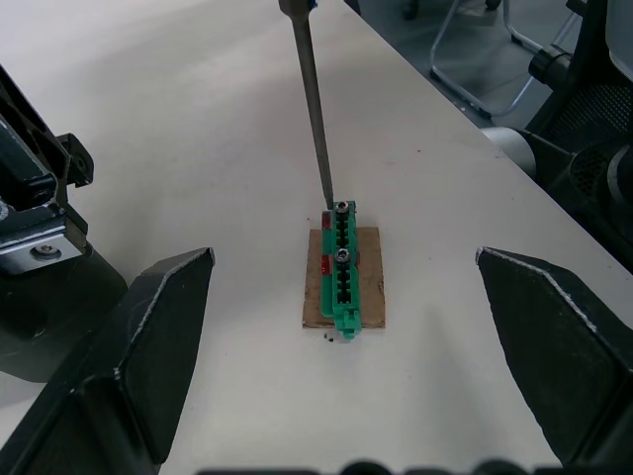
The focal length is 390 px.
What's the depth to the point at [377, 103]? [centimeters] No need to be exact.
20 centimeters
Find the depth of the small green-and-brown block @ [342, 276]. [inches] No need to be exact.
5 inches
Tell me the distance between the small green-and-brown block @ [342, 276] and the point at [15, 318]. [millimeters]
90 millimeters
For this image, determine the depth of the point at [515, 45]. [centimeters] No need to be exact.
131 centimeters
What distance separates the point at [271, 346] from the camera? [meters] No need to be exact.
0.13 meters
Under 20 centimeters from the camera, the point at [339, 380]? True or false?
true
